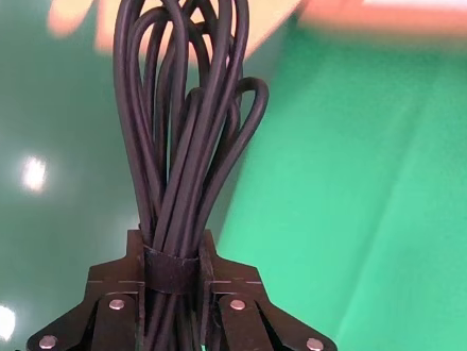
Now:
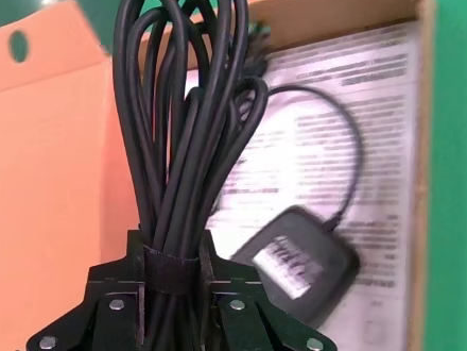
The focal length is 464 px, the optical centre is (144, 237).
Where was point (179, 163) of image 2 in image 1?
moved
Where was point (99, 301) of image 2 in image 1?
on the gripper
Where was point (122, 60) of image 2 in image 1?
moved
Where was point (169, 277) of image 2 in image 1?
moved
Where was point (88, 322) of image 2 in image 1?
on the gripper
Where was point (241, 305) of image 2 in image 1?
on the gripper
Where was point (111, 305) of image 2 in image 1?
on the gripper
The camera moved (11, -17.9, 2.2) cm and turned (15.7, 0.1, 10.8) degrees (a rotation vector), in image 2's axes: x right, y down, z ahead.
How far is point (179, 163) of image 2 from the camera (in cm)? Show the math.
Same point in image 1: it moved, so can't triangulate
Depth ≈ 13.9 cm
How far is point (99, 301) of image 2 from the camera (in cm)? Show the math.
Same point in image 1: it moves with the camera, so can't triangulate
Depth ≈ 12.2 cm
